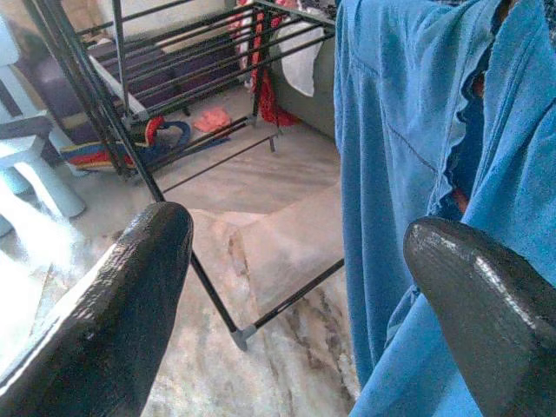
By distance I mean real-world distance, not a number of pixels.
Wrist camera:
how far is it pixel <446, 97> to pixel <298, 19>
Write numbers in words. seventy-eight centimetres
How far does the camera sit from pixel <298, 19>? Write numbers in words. eighty-six centimetres
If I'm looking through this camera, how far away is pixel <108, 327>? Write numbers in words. six centimetres
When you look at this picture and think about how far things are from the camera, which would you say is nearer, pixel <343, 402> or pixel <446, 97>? pixel <446, 97>
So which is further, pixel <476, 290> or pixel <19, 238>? pixel <19, 238>
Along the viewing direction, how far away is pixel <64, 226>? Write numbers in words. one hundred sixteen centimetres
